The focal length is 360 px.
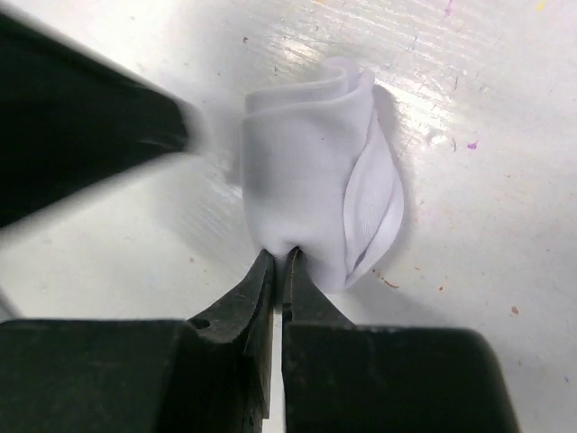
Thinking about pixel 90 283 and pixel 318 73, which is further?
pixel 90 283

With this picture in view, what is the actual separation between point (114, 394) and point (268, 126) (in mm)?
105

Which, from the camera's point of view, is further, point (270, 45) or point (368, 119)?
point (270, 45)

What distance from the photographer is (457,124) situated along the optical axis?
14.2 cm

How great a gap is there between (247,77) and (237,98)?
0.012 meters

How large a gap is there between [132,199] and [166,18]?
11.2 cm

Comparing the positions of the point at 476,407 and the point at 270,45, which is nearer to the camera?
the point at 476,407

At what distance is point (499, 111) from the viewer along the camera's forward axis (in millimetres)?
135

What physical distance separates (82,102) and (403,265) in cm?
13.2

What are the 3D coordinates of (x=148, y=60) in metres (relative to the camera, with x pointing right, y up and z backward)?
(-0.089, 0.093, -0.213)

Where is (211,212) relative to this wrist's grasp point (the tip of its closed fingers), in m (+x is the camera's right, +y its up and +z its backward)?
(-0.042, 0.020, -0.052)

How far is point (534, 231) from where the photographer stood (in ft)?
0.437

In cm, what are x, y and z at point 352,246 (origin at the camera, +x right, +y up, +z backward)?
(2.2, -1.3, -14.0)

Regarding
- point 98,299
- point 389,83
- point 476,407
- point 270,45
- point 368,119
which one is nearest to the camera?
point 476,407

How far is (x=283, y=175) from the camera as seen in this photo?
129 mm

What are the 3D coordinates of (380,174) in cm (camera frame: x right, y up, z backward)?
(3.4, 1.6, -14.1)

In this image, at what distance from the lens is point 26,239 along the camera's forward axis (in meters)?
0.291

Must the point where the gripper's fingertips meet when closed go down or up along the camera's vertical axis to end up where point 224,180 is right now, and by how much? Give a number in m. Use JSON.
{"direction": "up", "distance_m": 0.037}

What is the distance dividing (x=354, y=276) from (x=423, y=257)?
0.104 ft

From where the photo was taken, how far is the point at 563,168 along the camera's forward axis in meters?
0.128

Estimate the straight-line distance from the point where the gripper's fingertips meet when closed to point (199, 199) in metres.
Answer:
0.079

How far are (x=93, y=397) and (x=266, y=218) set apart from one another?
104mm

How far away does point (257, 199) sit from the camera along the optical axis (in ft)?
0.437

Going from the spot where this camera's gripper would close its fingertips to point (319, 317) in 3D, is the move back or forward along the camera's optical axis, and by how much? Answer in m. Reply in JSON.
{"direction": "back", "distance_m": 0.068}

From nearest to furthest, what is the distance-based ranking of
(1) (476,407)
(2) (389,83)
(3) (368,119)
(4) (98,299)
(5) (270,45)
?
1. (1) (476,407)
2. (3) (368,119)
3. (2) (389,83)
4. (5) (270,45)
5. (4) (98,299)

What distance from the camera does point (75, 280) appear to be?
26.5 cm

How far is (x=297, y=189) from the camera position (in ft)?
0.427
